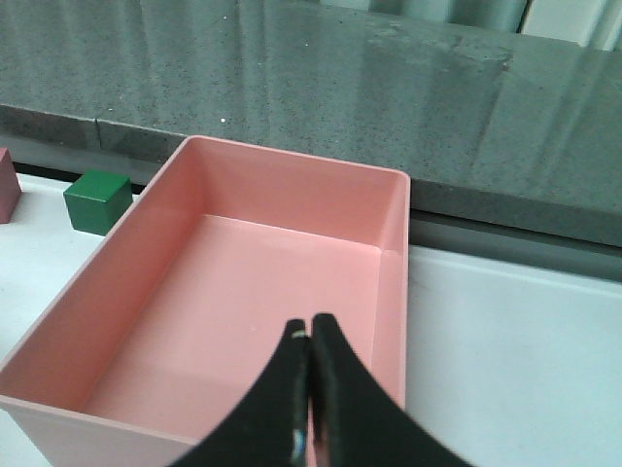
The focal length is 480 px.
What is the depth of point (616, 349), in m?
0.477
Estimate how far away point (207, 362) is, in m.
0.407
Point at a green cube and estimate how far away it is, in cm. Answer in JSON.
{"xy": [98, 198], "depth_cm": 49.9}
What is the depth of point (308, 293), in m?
0.483
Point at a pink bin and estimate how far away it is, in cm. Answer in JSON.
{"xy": [245, 238], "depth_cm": 53.8}
